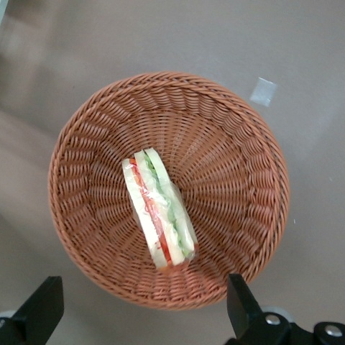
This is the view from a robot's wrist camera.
tool tip to the sandwich at (157, 208):
0.14 m
